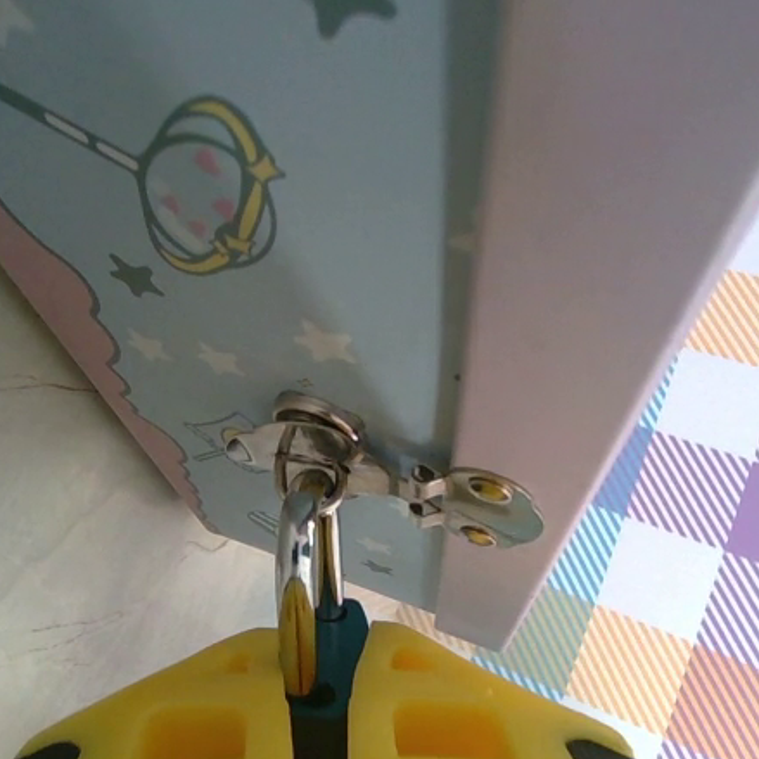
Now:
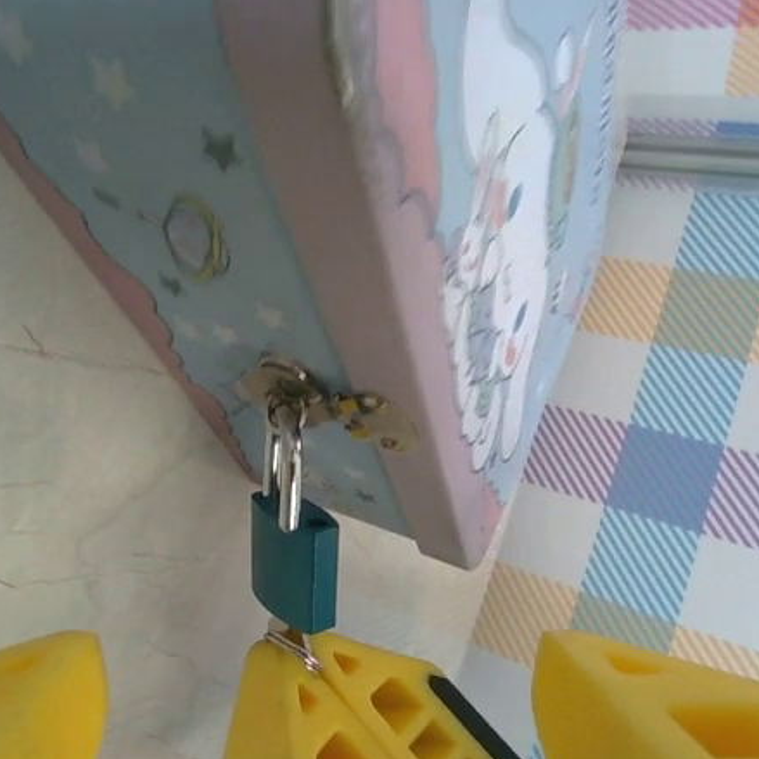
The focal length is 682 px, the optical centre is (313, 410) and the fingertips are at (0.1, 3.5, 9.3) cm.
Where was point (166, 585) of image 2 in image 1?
[79, 654]
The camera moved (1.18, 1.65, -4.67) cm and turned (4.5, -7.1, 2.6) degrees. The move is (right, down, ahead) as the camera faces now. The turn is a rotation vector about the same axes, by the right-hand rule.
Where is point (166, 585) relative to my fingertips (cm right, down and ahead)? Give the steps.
Match in image 1: (79, 654)
Lens distortion: small
Without the rotation = (79, 654) rotated by (-4.5, 7.1, -2.6) degrees = (177, 716)
Parallax in y = 716 - 585 = 131 px
Pixels from centre = 716 - 410 = 306 px
Depth = (focal length * move down - pixels from centre * move ahead) / parallax = (682 * 1.65 - 306 * (-4.67)) / 131 = (1125.3 - (-1429.02)) / 131 = 2554.32 / 131 = 19.5 cm
Right of the camera = (x - centre x) * depth / focal length = (166 - 313) * 19.5 / 682 = -4.2 cm
Down from the camera = (y - centre y) * depth / focal length = (585 - 410) * 19.5 / 682 = 5.0 cm
From the fingertips = (right, down, depth) - fingertips = (-4.2, 5.0, 19.5) - (0.1, 3.5, 9.3) = (-4.3, 1.5, 10.2) cm
Between the fingers? no
